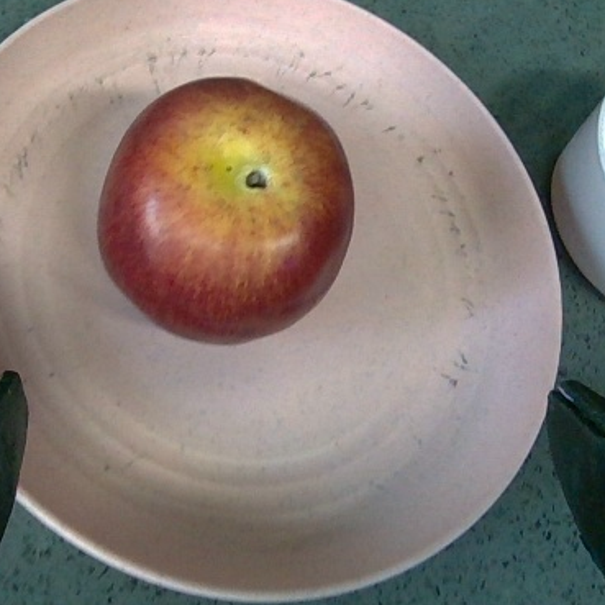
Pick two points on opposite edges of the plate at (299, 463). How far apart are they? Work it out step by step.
Actual size ≈ 22.0 cm
Opposite edges: (35, 18), (438, 550)
Apparent size = √((438 - 35)² + (550 - 18)²) = 667 px
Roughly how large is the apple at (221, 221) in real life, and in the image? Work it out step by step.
Actual size ≈ 7.3 cm
Opposite edges: (171, 330), (281, 95)
Apparent size = √((281 - 171)² + (330 - 95)²) = 259 px
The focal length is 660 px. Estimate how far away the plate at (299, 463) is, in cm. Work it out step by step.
Depth = focal length · actual size / apparent size = 660 · 22.0 / 667 = 21.8 cm
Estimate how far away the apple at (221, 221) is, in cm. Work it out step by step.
Depth = focal length · actual size / apparent size = 660 · 7.3 / 259 = 18.6 cm
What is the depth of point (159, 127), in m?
0.180
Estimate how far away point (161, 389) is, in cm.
21.7
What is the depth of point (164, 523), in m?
0.193
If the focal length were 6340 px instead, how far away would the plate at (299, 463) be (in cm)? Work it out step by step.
Depth = focal length · actual size / apparent size = 6340 · 22.0 / 667 = 209.1 cm
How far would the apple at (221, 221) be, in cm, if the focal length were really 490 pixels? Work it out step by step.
Depth = focal length · actual size / apparent size = 490 · 7.3 / 259 = 13.8 cm
